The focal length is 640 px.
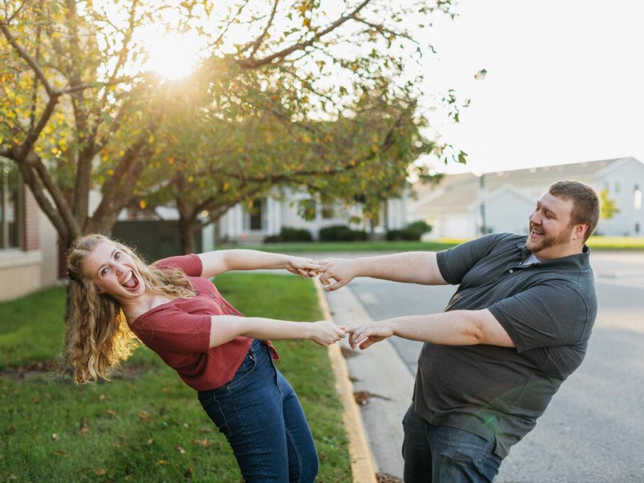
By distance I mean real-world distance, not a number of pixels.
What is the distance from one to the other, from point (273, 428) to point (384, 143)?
169 inches

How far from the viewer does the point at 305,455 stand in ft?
10.8

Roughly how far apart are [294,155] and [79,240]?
16.4 feet

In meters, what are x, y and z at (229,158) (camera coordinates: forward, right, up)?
(7.87, -1.14, 1.02)

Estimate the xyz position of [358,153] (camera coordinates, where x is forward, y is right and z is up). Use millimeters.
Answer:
(7195, 416, 1001)

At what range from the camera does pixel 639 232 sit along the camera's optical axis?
63.2 meters

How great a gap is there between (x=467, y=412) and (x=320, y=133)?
4.44 m

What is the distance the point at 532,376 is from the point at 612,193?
66275 millimetres

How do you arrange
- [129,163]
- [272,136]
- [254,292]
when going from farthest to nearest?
[254,292]
[272,136]
[129,163]

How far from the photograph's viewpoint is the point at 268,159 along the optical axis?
769 cm

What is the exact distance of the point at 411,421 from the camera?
327 cm

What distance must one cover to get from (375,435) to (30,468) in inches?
109

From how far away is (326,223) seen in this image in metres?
43.5

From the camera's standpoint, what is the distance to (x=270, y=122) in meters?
7.51

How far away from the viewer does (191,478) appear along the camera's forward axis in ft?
13.8

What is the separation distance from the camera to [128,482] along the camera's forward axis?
13.6 ft

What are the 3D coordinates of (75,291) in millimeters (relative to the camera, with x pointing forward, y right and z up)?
(3102, -1198, -240)

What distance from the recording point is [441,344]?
286cm

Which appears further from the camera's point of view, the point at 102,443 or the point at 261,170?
the point at 261,170

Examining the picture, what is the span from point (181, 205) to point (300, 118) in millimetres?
6365

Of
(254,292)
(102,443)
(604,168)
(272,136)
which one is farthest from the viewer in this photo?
(604,168)

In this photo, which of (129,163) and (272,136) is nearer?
(129,163)

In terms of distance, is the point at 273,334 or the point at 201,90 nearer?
the point at 273,334
